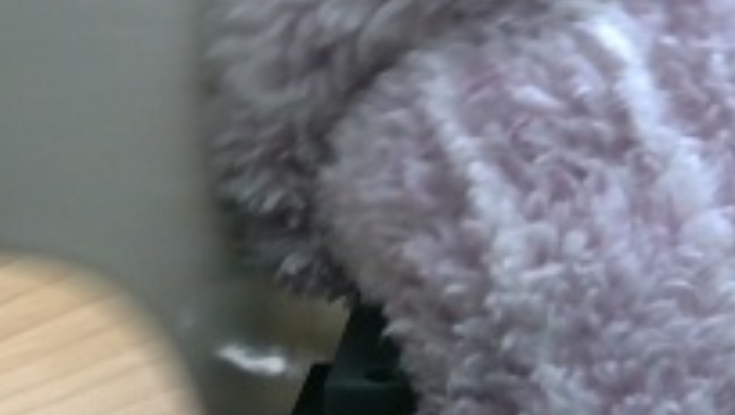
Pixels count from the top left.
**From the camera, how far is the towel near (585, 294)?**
approx. 69 millimetres

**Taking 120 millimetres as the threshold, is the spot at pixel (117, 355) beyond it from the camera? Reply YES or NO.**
YES

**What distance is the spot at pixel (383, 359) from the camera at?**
approx. 80 millimetres

